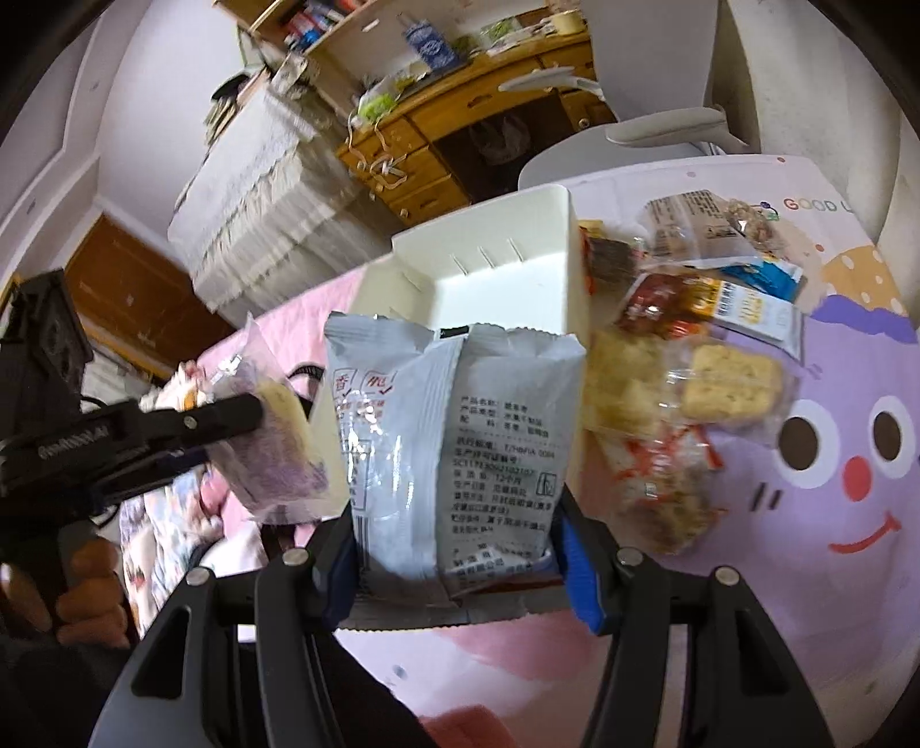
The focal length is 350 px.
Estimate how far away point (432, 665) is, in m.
0.245
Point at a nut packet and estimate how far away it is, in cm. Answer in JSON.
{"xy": [458, 430], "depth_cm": 9.1}
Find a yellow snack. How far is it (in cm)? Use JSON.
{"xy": [729, 385], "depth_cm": 18.6}
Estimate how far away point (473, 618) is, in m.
0.101
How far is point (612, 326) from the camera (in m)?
0.260
